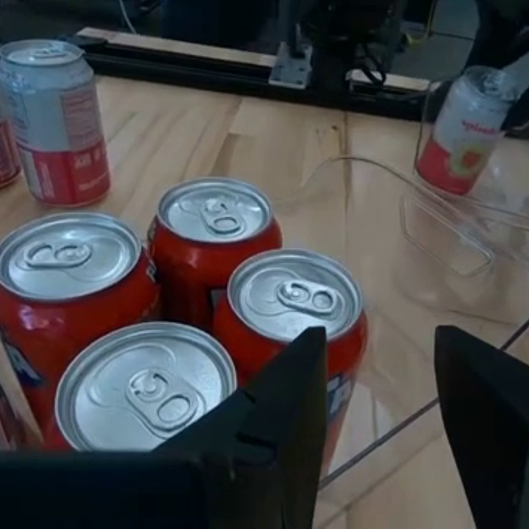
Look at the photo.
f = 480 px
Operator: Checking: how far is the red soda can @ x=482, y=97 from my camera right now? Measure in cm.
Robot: ~42.9 centimetres.
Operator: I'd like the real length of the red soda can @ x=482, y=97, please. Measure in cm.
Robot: ~12.2 centimetres.
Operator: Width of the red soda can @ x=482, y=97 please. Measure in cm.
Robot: ~6.1 centimetres.
